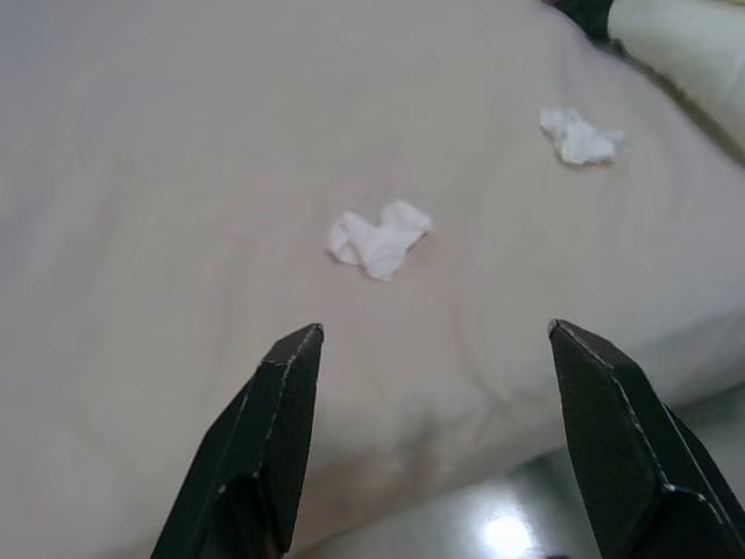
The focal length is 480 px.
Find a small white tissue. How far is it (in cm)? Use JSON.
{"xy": [357, 243], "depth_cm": 32.4}
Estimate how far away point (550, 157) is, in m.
0.35
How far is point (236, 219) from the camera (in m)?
0.36
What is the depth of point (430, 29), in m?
0.45
